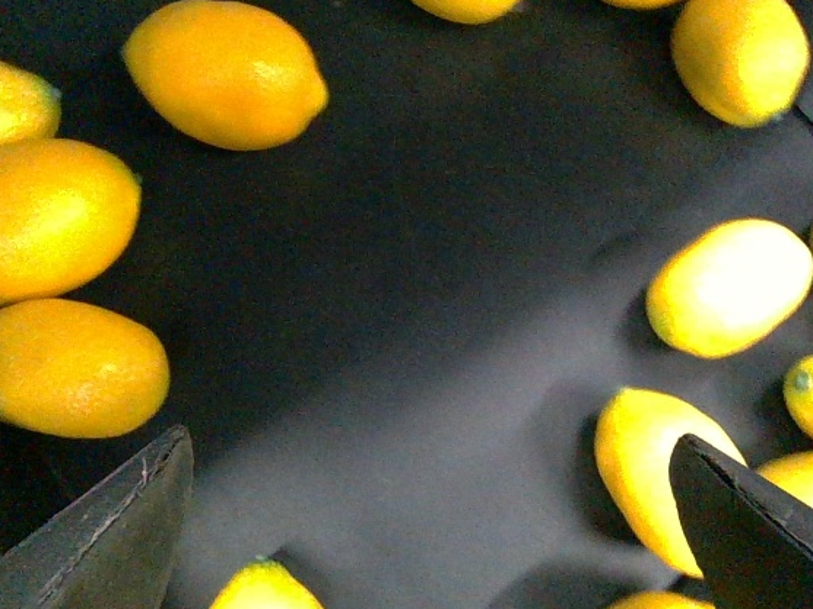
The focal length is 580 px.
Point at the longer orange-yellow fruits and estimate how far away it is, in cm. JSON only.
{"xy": [31, 222], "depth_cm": 21.9}
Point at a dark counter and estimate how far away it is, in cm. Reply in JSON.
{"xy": [412, 212], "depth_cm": 29.9}
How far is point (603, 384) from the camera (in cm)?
28.5
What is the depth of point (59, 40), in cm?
29.2
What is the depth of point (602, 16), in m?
0.338
